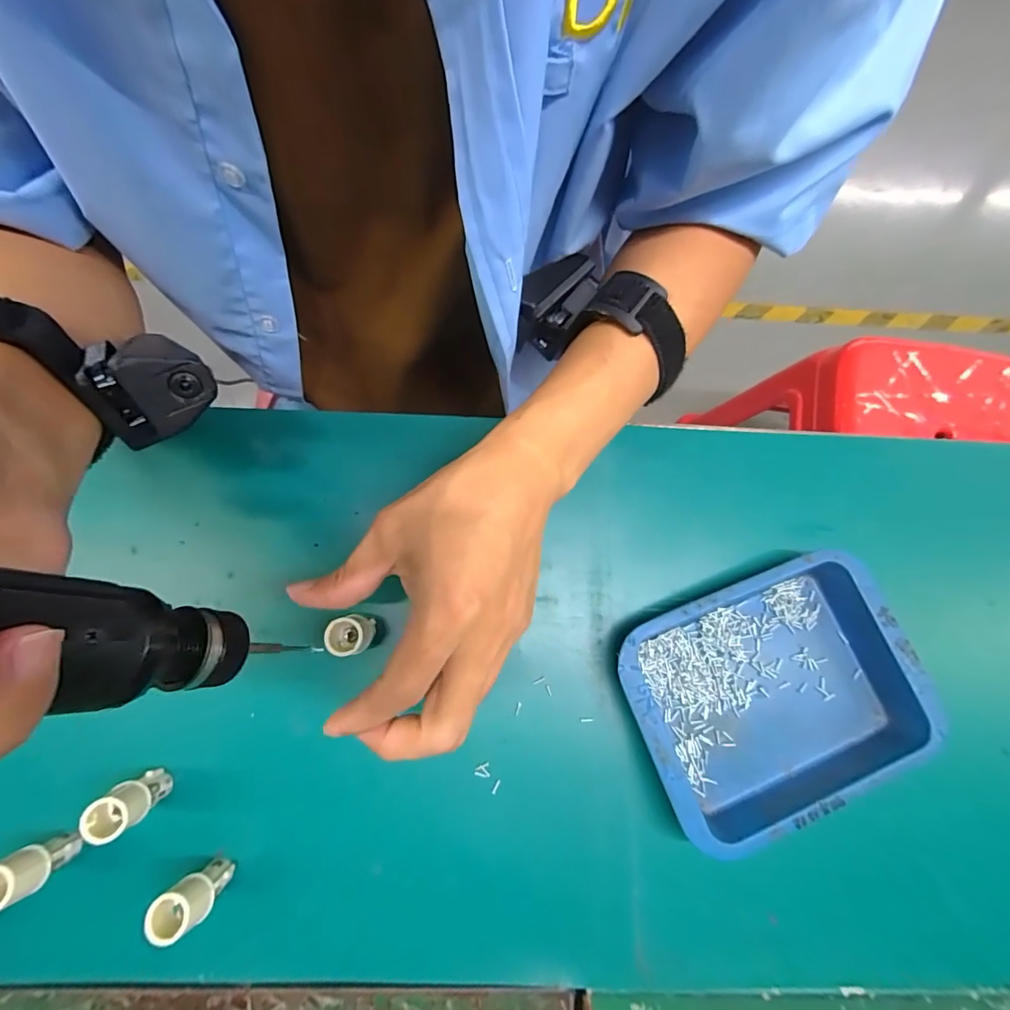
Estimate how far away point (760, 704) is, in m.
0.243
